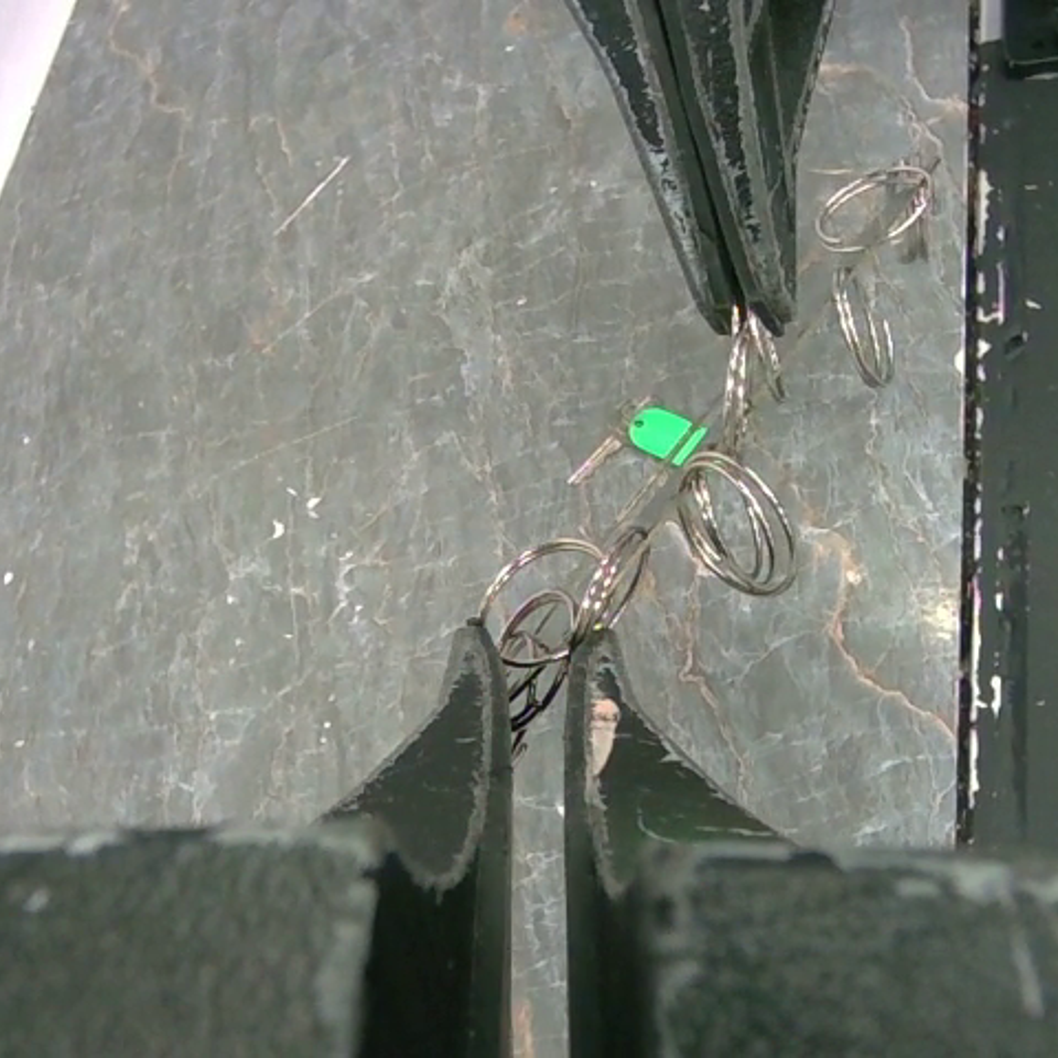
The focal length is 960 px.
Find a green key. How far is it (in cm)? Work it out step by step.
Location: (668, 433)
Edge pixels: (631, 419), (695, 451)
Apparent size = sqrt((695 - 631)**2 + (451 - 419)**2) = 72 px
Actual size ~ 3.6 cm
Depth = focal length * actual size / apparent size = 960 * 3.6 / 72 = 48.0 cm
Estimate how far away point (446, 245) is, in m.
0.554
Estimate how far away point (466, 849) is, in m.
0.071
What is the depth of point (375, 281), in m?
0.564
